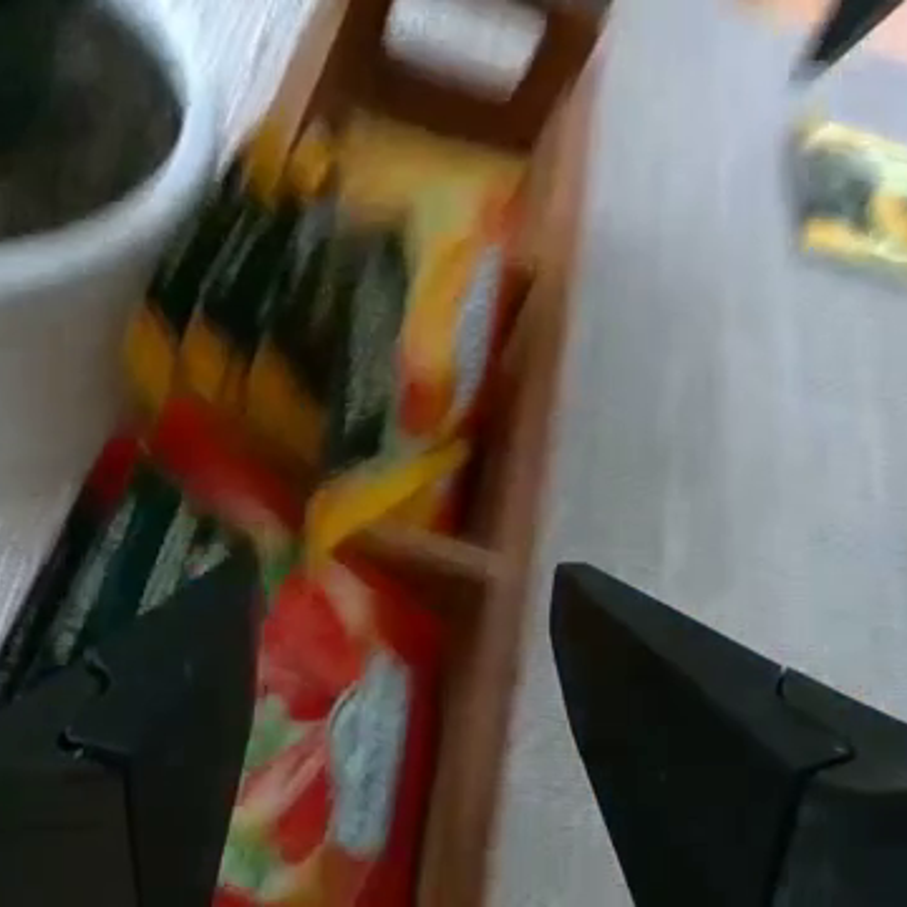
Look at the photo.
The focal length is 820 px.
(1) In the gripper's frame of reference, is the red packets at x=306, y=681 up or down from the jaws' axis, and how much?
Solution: Down: 2.1 cm.
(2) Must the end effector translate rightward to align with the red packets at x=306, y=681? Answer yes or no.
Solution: No.
